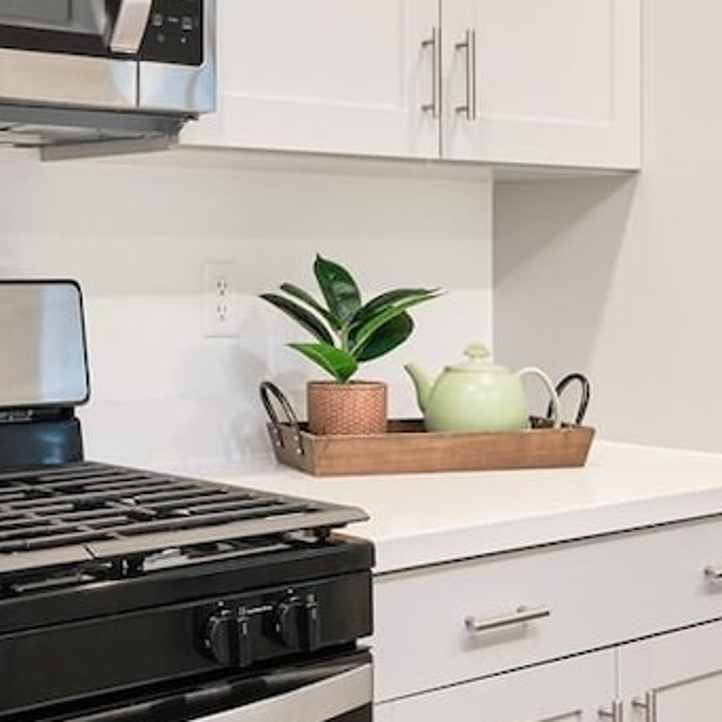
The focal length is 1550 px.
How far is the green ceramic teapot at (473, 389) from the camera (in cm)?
239.5
